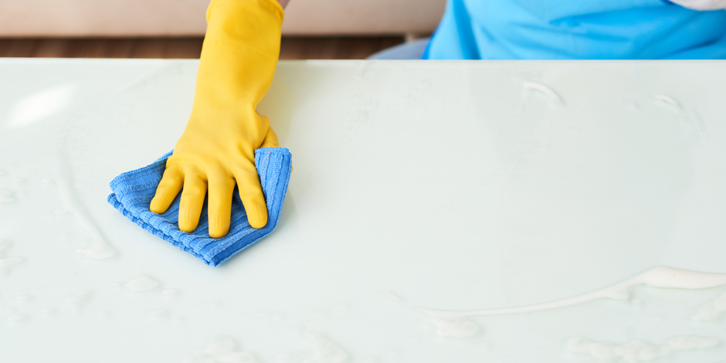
> What is the distance between the camera and the blue microfiber cloth?
A. 2097 mm
B. 912 mm
C. 601 mm
D. 1383 mm
C. 601 mm
> Any idea how far the blue microfiber cloth at (199, 239) is from the surface at (703, 245)?
A. 58 mm
B. 241 mm
C. 492 mm
D. 118 mm
C. 492 mm
> The surface at (544, 159): more than 470 mm from the lens or not?
A. Yes
B. No
A. Yes
